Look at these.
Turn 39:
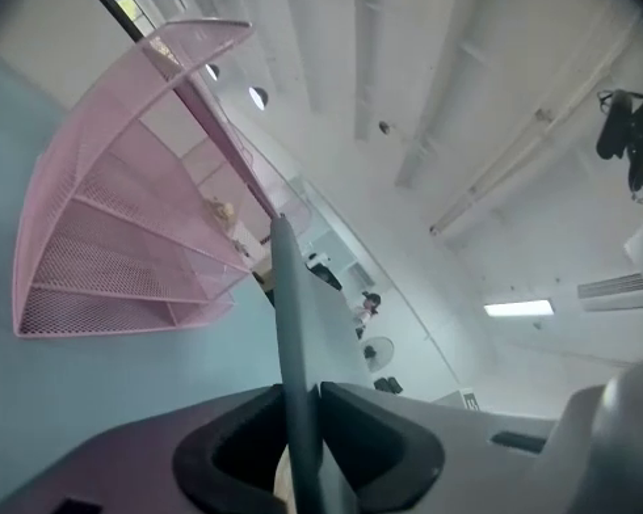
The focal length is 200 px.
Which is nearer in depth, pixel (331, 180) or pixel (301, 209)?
pixel (301, 209)

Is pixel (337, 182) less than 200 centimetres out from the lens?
no

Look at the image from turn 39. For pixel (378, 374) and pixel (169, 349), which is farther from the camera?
pixel (378, 374)

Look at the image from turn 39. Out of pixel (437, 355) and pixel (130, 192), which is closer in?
pixel (130, 192)

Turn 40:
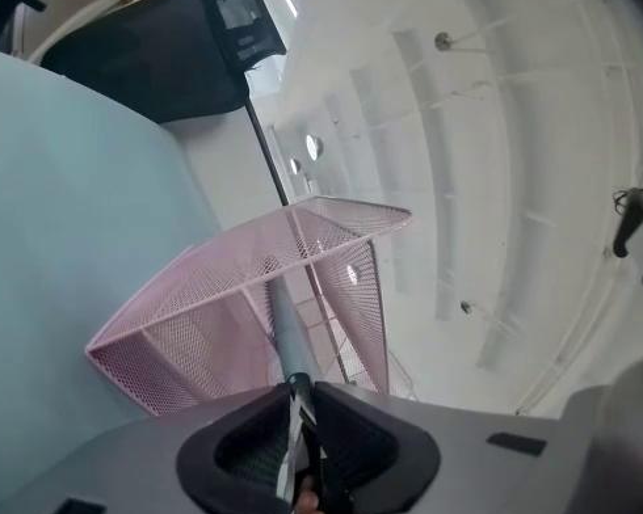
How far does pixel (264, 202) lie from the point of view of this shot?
62 centimetres

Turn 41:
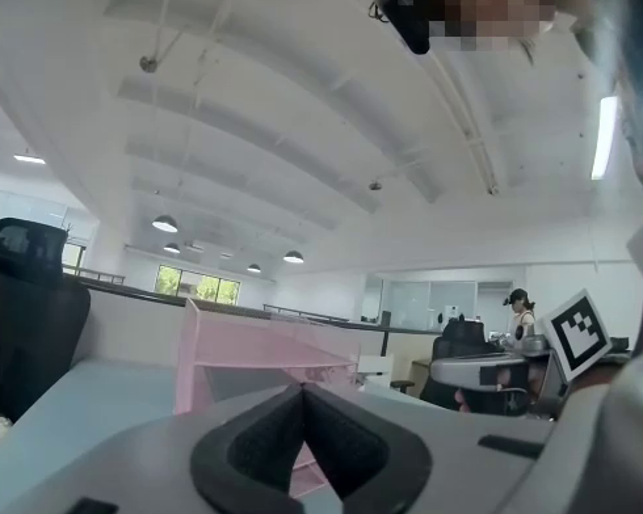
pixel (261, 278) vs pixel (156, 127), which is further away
pixel (261, 278)

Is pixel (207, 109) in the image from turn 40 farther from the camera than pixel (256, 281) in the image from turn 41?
no

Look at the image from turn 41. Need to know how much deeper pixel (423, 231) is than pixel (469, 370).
345 centimetres

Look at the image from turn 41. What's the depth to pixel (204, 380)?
14 centimetres

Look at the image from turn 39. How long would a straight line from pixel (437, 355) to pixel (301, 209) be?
407 centimetres

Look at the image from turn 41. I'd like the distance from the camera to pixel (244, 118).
256 centimetres

